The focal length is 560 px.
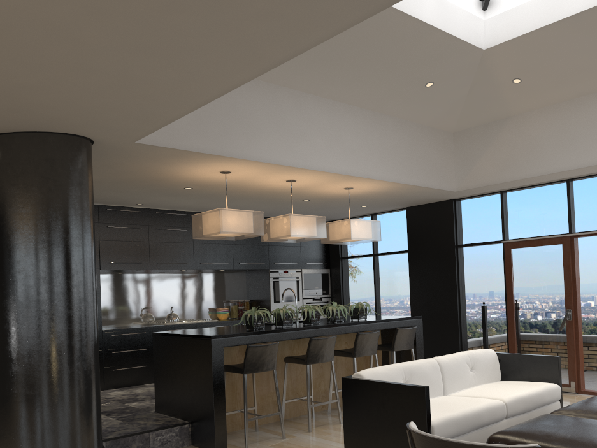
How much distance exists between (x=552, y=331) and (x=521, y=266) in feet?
3.14

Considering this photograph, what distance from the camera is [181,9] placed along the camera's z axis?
270 centimetres

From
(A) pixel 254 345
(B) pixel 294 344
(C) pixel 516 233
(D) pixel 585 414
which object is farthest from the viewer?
(C) pixel 516 233

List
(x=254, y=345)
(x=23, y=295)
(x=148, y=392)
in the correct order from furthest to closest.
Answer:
(x=148, y=392)
(x=254, y=345)
(x=23, y=295)

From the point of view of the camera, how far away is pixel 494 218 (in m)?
8.04

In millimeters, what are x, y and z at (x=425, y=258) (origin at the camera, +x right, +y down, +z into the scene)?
(1987, 540, 8778)

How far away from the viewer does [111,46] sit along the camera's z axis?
3.04m

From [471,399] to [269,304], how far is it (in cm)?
536

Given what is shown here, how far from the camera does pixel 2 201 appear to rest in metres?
4.38

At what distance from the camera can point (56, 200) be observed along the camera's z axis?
440cm

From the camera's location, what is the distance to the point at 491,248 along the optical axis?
803cm

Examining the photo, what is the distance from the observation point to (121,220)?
25.9 ft

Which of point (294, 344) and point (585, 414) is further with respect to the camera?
point (294, 344)

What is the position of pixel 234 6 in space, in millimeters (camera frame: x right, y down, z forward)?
(-289, -981, 2689)

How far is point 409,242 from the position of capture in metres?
9.04

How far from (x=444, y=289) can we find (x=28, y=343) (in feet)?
19.8

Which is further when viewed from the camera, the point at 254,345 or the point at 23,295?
the point at 254,345

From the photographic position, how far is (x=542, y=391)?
15.4 feet

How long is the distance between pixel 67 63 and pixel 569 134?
18.5 ft

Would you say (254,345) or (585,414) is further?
(254,345)

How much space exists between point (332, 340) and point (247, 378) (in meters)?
1.01

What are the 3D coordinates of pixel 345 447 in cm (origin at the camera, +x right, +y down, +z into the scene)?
(37, 174, 423)

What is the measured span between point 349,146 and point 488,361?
9.25ft
